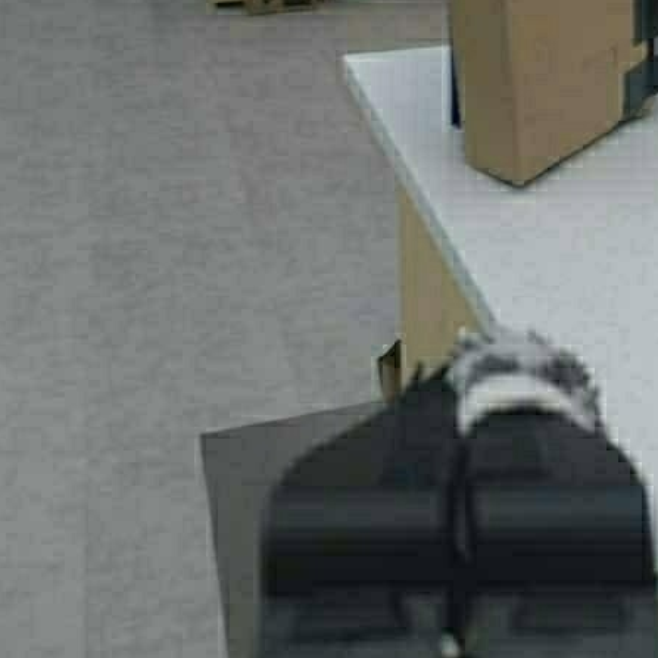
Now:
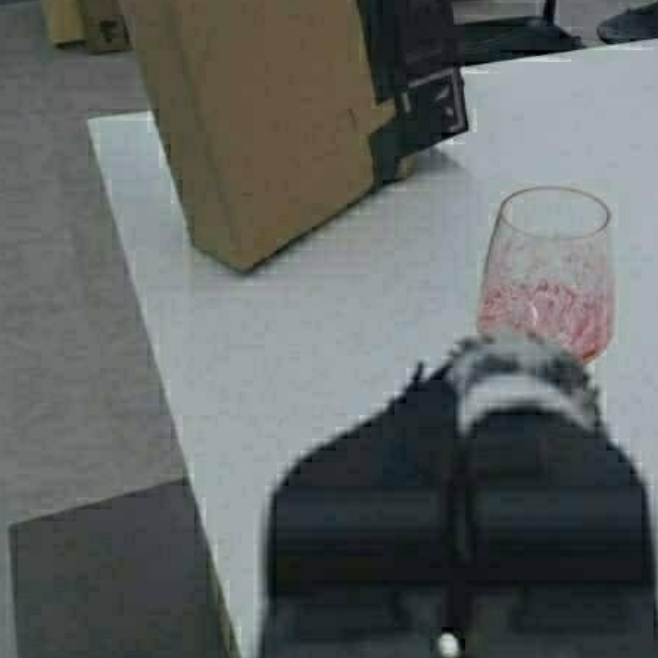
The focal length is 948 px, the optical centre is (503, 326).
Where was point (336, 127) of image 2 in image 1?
[601, 63]
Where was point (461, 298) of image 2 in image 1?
out of view
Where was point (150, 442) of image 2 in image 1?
[324, 371]
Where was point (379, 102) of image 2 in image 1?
[636, 43]
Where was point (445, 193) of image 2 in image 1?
out of view
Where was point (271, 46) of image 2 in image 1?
out of view
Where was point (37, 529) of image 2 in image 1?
[227, 439]
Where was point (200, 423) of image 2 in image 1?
[510, 303]
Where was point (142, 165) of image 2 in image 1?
[402, 95]
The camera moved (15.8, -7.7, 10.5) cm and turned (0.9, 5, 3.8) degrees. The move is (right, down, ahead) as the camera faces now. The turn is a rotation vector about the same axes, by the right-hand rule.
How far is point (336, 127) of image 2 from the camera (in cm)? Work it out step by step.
In image 1: (601, 63)
Lens distortion: small
Corrected for the turn = (601, 63) rotated by (-0.9, -5, -3.8) degrees = (501, 77)
Shift in x = 501 - 336 = 165 px
Pixels from centre = 501 - 503 = -2 px
Depth = (focal length * move right - pixels from centre * move ahead) / shift = (948 * 15.8 - (-2) * 10.5) / 165 = (14978.4 - (-21)) / 165 = 14999.4 / 165 = 90.9 cm
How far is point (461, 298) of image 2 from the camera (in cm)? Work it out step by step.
In image 1: out of view, so can't triangulate
Depth by eye ~ 83.8 cm
